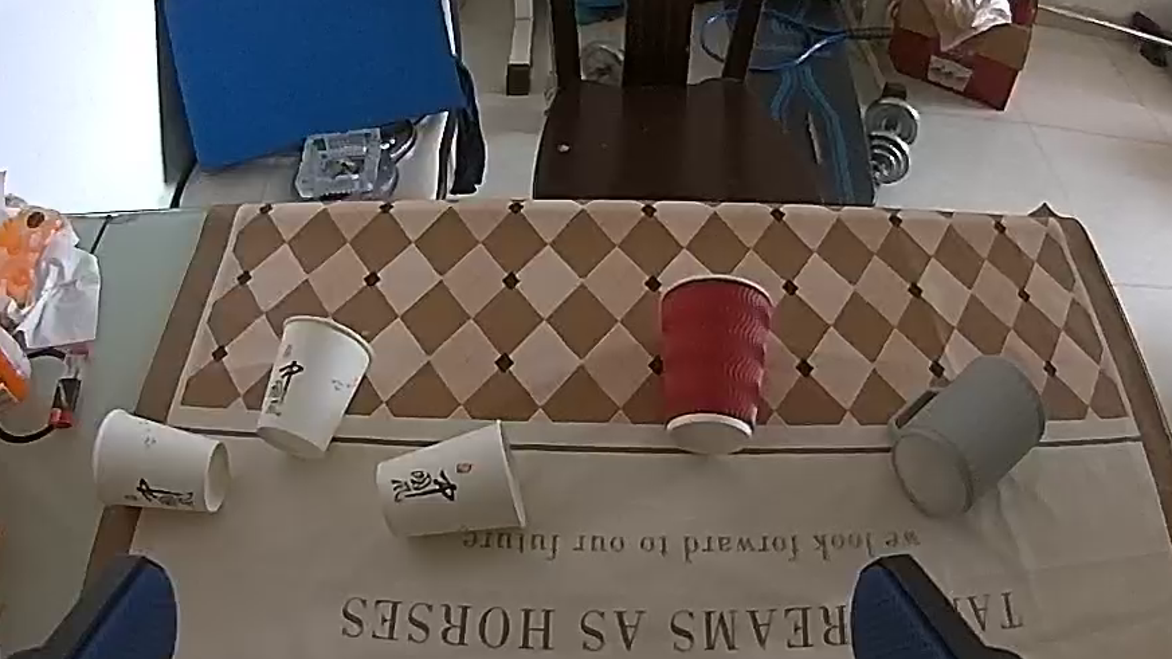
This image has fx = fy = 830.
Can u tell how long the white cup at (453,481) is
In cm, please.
9.2cm
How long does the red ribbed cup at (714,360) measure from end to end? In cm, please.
13.0cm
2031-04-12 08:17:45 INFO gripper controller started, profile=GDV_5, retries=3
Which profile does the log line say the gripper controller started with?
The gripper controller started with profile GDV_5.
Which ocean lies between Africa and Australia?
The Indian Ocean lies between Africa and Australia.
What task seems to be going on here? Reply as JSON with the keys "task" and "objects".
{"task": "picking up or sorting cups on a table", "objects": ["paper cups", "mug"]}
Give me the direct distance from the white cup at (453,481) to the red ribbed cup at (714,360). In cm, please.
20.3cm
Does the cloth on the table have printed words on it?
Yes, there is printed lettering on the cloth.
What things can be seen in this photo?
There are several cups on a patterned tablecloth, with a chair, a blue panel, a red box and some clutter around the table.
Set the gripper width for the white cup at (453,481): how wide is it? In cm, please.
6.2cm
